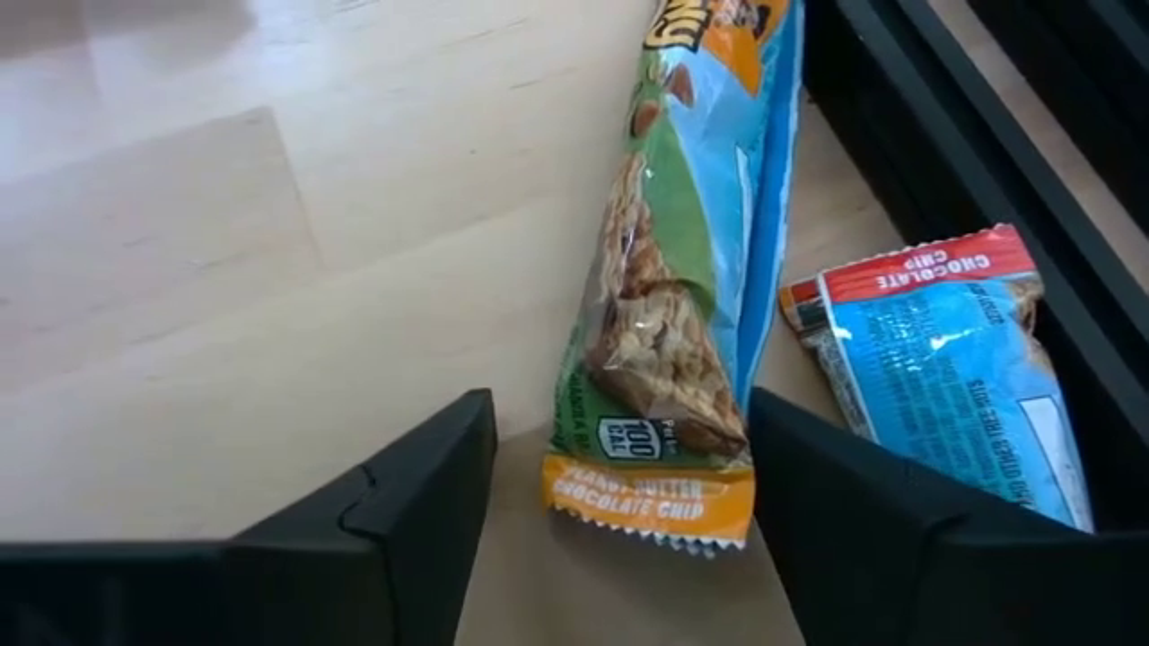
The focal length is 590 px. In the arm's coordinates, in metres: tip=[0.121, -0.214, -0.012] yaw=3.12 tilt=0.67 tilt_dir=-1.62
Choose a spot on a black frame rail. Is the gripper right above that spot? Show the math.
Black frame rail: pixel (1074, 42)
Going straight down, the gripper lands at: (629, 417)
Error right in the picture ≈ 0.103 m
Error up in the picture ≈ 0.083 m
Picture right, in the arm's axes = (cos(yaw), sin(yaw)) = (cos(3.12), sin(3.12)) = (-1.000, 0.022)
Picture up, in the arm's axes = (-sin(yaw), cos(yaw)) = (-0.022, -1.000)
Move = error right × picture right + error up × picture up = 0.103 × (-1.000, 0.022) + 0.083 × (-0.022, -1.000) = (-0.105, -0.081) m
New position = tip + move = (0.121, -0.214) + (-0.105, -0.081) = (0.016, -0.295) m
Distance to move = √((-0.105)² + (-0.081)²) = 0.133 m
Lined up (within 0.02 m)? 0.133 ≥ 0.02, so no
